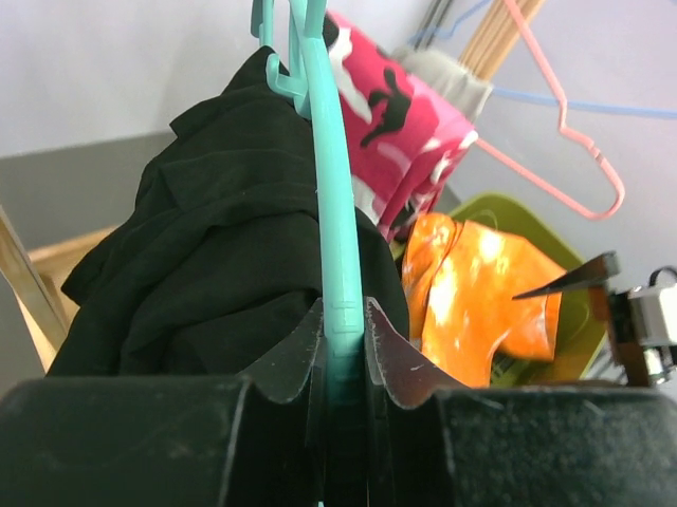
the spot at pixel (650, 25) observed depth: 595 mm
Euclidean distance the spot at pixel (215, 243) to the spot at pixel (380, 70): 296 mm
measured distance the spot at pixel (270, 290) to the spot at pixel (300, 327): 68 mm
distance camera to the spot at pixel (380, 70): 414 mm
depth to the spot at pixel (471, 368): 503 mm
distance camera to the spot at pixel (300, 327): 111 mm
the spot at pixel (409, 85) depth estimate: 405 mm
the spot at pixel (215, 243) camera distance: 200 mm
